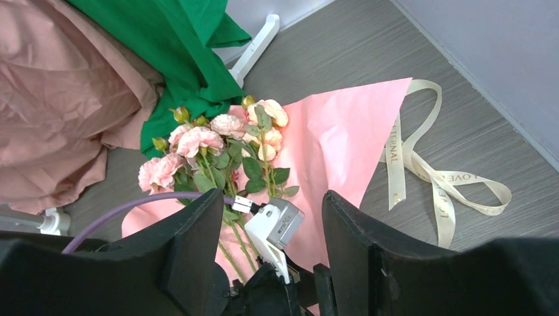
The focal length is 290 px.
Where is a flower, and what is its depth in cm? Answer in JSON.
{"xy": [226, 124], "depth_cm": 50.5}
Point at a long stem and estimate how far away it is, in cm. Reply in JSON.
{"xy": [239, 272], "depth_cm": 45.6}
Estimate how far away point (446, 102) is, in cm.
44.5
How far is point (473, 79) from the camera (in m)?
0.446
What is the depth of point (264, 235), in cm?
26.3
